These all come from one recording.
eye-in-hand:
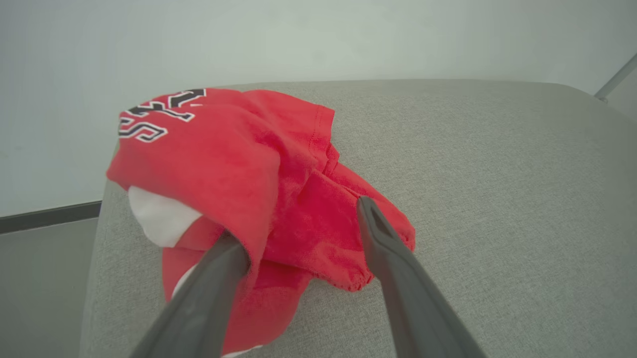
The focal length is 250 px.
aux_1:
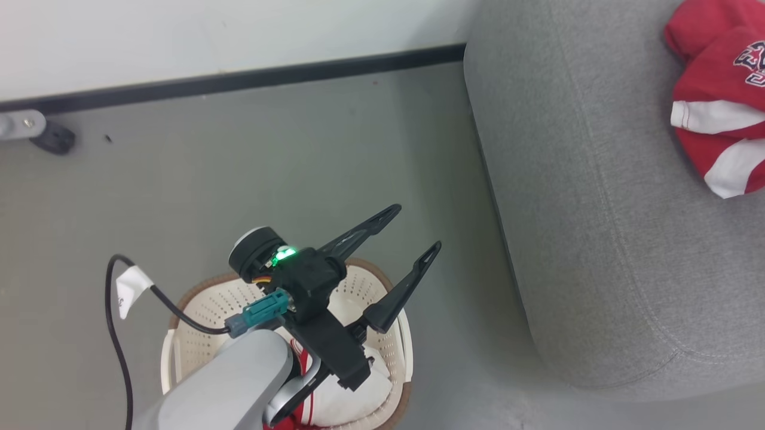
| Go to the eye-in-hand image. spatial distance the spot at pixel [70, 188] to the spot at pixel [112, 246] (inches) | 18.7 |
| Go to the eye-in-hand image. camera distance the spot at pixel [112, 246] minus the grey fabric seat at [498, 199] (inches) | -2.7 |
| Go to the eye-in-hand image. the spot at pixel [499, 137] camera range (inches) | 12.2 |
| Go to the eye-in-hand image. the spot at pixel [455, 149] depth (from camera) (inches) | 11.1 |
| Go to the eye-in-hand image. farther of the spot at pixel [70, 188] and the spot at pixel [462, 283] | spot at pixel [70, 188] |
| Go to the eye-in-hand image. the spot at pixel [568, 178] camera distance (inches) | 11.0 |
